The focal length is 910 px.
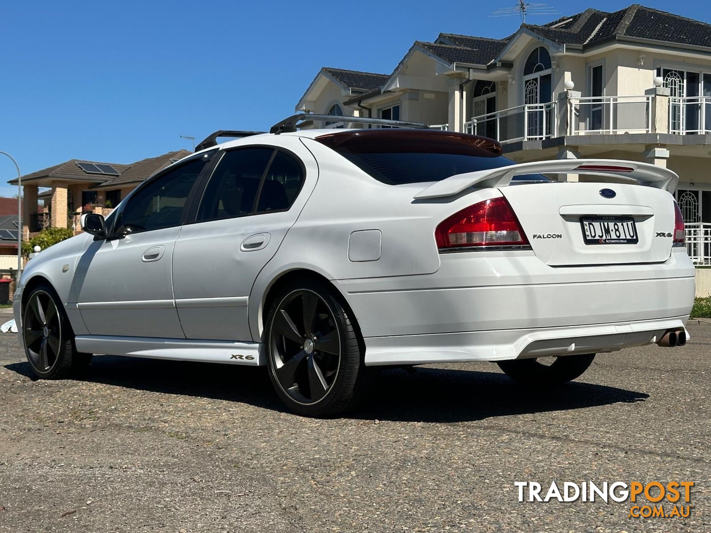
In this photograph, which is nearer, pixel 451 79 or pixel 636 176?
pixel 636 176

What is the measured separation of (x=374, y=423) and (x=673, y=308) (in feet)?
5.64

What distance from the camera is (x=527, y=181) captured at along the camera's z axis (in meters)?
4.75

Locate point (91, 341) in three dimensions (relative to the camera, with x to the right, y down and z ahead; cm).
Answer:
(-183, 52, 634)

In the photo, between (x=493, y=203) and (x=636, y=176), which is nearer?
(x=493, y=203)

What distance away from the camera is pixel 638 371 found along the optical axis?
686 centimetres

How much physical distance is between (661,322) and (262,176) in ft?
7.87

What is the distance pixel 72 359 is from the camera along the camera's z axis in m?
6.57

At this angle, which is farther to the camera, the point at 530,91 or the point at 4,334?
the point at 530,91

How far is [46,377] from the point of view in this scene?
670 centimetres

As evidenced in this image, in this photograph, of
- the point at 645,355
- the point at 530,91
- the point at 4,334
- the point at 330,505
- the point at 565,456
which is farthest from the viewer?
the point at 530,91

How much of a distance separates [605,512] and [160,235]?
3650 mm

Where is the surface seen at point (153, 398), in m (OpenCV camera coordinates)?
(-1.25, 0.82, 5.68)

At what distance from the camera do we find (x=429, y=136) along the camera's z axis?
5422mm

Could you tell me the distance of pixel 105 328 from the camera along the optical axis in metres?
6.23

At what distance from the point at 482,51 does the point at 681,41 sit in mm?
8122

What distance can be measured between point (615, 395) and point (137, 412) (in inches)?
112

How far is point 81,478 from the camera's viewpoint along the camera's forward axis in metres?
3.73

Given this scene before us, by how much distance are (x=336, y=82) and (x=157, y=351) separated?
33.0m

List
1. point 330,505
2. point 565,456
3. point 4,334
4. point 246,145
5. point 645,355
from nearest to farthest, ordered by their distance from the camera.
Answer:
point 330,505 < point 565,456 < point 246,145 < point 645,355 < point 4,334

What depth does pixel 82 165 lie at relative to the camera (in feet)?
197

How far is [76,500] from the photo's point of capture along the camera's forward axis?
3.41 metres

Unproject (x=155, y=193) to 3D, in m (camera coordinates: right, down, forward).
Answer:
(-1.37, -0.50, 6.27)
